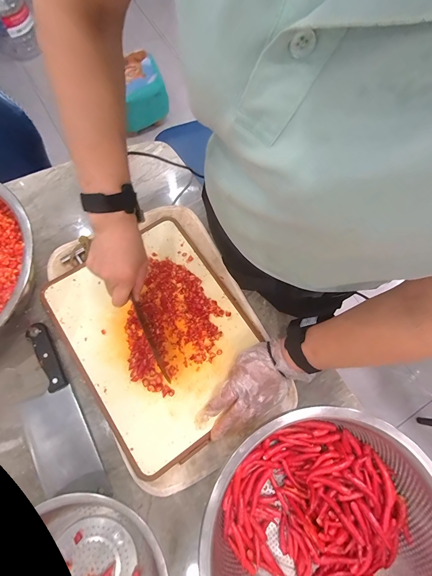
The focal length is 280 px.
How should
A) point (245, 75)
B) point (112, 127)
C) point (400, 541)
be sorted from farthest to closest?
point (400, 541)
point (112, 127)
point (245, 75)

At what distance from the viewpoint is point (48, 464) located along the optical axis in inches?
16.22

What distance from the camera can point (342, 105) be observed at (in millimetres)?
137

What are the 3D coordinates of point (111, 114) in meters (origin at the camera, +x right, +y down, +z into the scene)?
(-0.107, -0.178, 0.292)

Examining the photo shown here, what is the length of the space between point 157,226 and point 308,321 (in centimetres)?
30.5

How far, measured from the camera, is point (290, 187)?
16.9 cm

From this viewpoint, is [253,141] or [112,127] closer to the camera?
[253,141]

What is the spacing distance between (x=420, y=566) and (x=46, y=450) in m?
0.510

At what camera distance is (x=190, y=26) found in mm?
158

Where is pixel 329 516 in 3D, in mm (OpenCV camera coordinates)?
(151, 306, 379)

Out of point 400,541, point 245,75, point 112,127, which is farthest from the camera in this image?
point 400,541

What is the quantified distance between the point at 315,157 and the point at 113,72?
241 mm

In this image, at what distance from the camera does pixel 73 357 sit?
18.07 inches

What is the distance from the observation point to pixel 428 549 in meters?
0.338

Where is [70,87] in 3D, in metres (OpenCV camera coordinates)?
(-0.133, -0.183, 0.259)

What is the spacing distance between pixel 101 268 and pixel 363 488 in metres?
0.453

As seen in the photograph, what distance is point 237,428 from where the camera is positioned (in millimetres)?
414

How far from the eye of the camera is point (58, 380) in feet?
1.421

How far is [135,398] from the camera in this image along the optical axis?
1.404 ft

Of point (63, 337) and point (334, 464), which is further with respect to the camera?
point (63, 337)

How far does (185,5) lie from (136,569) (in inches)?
22.95

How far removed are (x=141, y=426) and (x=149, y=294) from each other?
200 millimetres

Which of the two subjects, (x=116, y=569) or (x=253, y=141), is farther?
(x=116, y=569)
